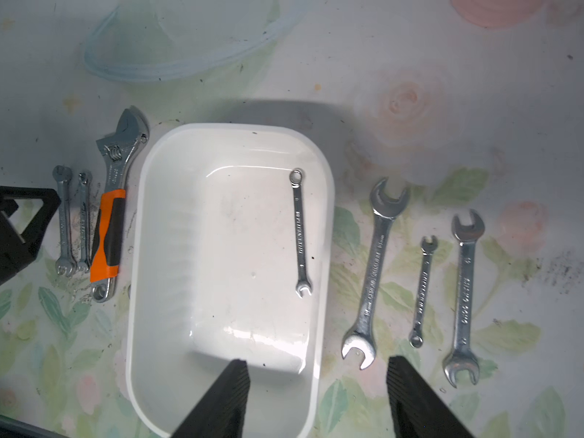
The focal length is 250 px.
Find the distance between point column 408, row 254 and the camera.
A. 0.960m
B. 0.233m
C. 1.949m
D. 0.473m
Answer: B
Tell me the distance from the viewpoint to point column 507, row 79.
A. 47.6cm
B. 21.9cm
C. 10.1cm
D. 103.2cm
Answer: B
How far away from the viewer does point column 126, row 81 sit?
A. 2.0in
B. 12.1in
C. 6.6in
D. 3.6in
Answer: B
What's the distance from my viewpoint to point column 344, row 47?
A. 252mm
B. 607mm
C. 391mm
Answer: A
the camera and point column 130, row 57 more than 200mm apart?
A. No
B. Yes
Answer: B
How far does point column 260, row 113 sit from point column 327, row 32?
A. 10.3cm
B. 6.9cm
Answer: A
